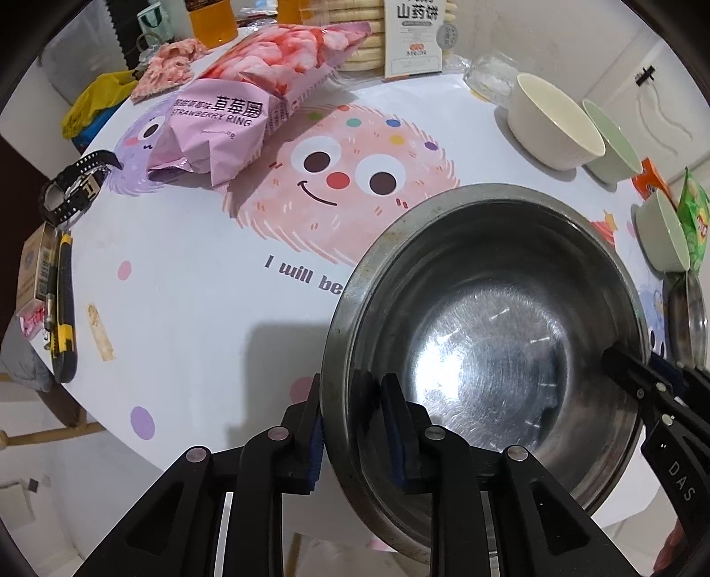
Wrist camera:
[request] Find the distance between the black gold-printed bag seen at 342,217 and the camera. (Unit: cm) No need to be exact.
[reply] not in this picture
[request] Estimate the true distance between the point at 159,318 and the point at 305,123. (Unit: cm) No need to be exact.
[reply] 19 centimeters
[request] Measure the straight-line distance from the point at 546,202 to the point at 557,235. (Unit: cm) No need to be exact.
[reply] 2 centimeters
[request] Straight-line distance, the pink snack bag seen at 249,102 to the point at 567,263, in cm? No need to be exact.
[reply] 21 centimeters
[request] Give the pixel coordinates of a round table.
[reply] 186,310
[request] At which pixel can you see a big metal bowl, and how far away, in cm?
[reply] 488,337, 14 centimeters
